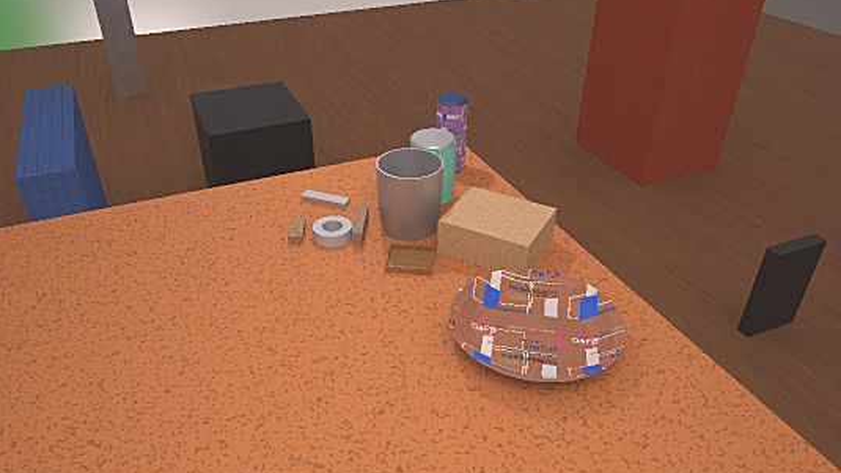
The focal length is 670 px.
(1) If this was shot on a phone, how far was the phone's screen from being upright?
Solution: 33 degrees
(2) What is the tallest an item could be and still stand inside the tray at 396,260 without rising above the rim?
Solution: 0.008 m
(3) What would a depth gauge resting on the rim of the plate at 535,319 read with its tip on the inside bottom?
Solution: 0.024 m
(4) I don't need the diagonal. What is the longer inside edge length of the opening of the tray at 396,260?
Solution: 0.063 m
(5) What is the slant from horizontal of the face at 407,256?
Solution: 2 degrees
